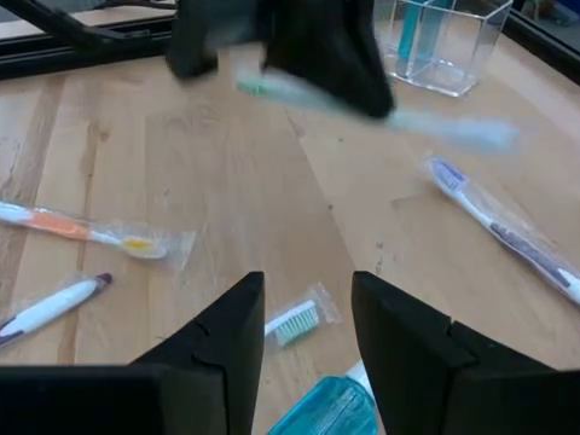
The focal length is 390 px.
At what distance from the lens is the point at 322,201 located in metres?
0.311

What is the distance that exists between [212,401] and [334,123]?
35.2cm

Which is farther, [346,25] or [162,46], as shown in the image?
[162,46]

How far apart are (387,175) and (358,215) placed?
53mm

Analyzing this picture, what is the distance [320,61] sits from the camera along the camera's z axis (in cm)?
22.1

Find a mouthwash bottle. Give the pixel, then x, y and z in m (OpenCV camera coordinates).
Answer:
[323, 411], at (0.016, 0.096, 0.192)

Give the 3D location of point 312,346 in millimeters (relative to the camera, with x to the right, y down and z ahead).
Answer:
(13, 76, 232)

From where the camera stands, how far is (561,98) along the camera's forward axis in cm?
40.2

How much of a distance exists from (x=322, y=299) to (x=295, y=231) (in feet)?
0.193

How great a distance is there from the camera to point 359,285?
0.100 m

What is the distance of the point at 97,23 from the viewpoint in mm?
538

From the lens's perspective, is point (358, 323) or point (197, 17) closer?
point (358, 323)

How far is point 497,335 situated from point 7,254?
0.337m

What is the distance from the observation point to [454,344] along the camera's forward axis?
6.6 centimetres

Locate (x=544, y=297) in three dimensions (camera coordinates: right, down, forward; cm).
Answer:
(16.0, 5.1, 25.2)

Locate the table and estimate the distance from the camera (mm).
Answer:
(365, 181), 325 mm

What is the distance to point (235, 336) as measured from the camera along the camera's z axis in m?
0.067

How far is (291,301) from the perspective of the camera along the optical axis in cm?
25.2

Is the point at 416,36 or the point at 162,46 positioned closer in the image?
the point at 416,36
